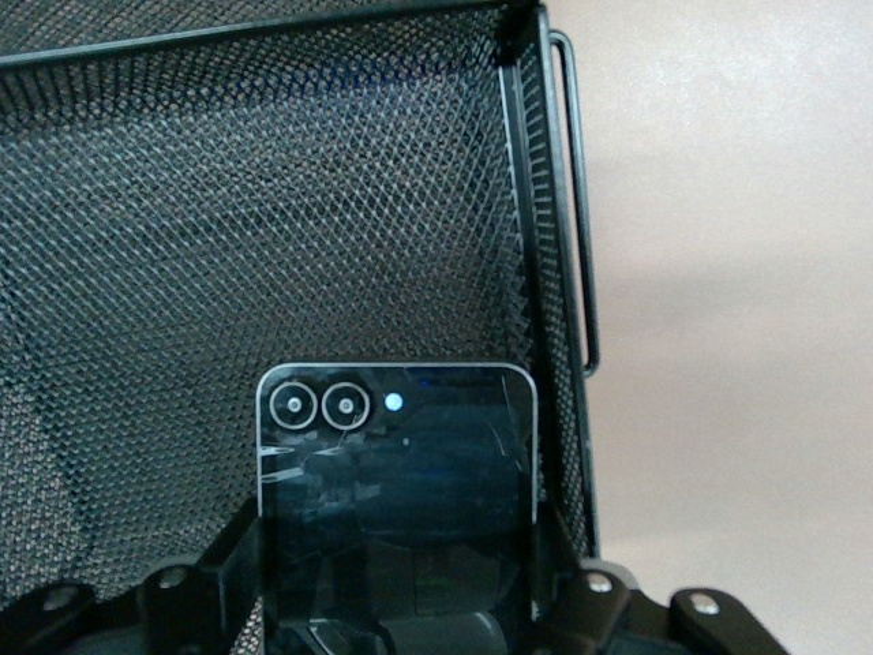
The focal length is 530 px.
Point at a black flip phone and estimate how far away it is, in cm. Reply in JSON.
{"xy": [398, 467], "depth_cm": 14.4}
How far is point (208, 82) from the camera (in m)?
0.229
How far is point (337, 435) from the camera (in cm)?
14.3
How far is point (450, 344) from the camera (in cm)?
27.0
